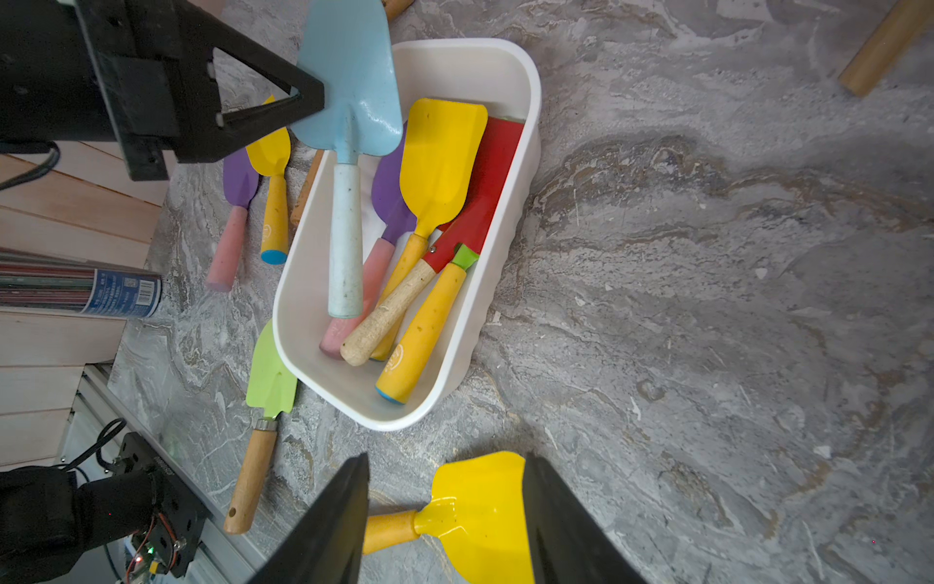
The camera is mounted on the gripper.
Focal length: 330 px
Query: Sideways, where's the white storage box located at (484, 71) compared to the fingertips? Give it in millimeters.
Result: 24 right
Query: How far to go forward till I'm level with the yellow shovel located at (475, 512)? Give it in millimeters. Leave out the unit.
Result: 75
Query: I'd like to know the vertical offset, gripper frame, from my fingers' line to the white storage box located at (484, 71). Give it in millimeters.
Result: 113 up
Query: need to line up on the yellow shovel located at (475, 512), how much each way
Give it in millimeters.
Result: 17 right, 143 down
Query: How deep is the white storage box located at (484, 71) relative to the fingertips, in the gripper's pointing direction? Give it in millimeters. Leave out the unit.
Result: 211
